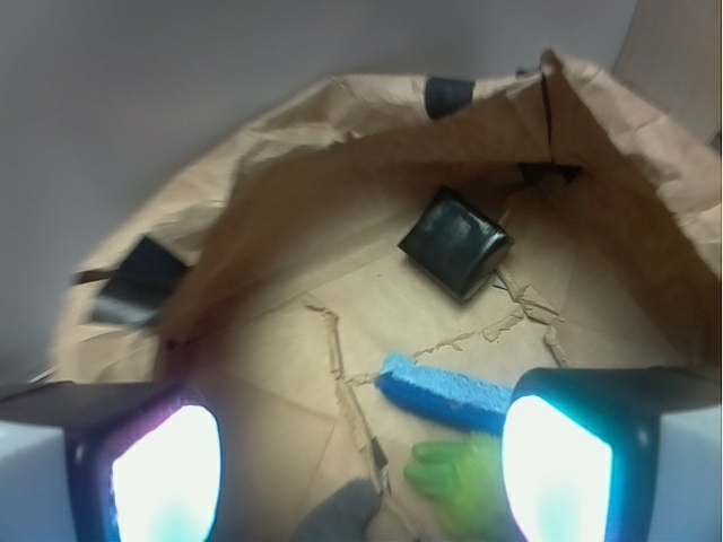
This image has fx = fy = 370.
Tell me how far into the scene the black box at <454, 241> sits, measured from the camera. Roughly is fine. Say it as you would aloud.
Nineteen centimetres
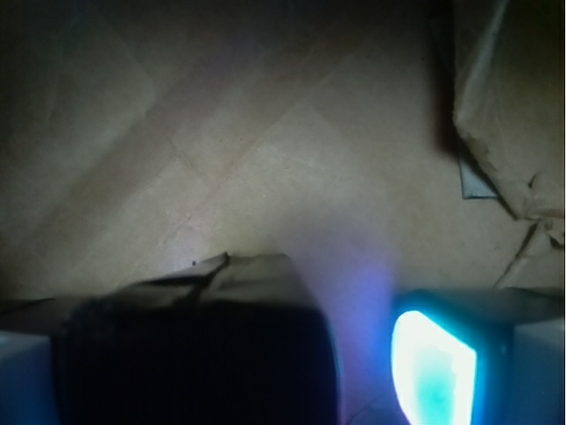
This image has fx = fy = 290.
Tell me how far into the scene the crumpled bag wall at <509, 124> sits, measured from the camera. Roughly is fine. Say it as you would aloud.
Seven centimetres
